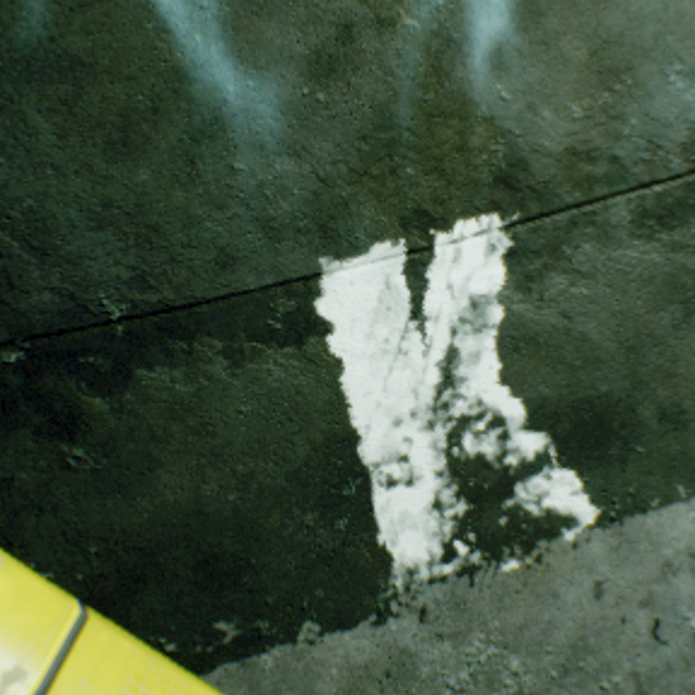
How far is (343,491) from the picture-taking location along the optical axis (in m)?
2.23

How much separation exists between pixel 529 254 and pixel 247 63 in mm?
994

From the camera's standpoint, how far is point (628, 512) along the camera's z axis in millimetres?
2232

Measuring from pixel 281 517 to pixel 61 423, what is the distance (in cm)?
66

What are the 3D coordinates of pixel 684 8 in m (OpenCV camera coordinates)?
(0.98, -0.99, 2.17)

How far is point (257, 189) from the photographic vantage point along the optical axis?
7.31 feet

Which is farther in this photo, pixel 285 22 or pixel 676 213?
pixel 676 213

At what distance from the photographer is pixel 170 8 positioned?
2.06 metres

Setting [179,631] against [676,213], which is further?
[676,213]

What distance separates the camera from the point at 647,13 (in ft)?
7.17

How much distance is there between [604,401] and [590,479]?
0.23 metres

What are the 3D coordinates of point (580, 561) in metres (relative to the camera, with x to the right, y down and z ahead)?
(0.67, 0.60, 2.23)

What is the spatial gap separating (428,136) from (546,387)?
2.71 ft

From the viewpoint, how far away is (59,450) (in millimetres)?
2140

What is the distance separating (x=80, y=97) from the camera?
208cm

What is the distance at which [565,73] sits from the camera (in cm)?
223

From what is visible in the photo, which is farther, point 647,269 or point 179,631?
point 647,269

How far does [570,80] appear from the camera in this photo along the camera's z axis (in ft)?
7.34

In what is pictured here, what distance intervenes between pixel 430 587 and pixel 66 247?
1.39 m

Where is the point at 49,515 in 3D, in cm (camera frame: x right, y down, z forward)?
(-80, 44, 212)

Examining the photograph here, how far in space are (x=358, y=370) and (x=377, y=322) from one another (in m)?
0.15
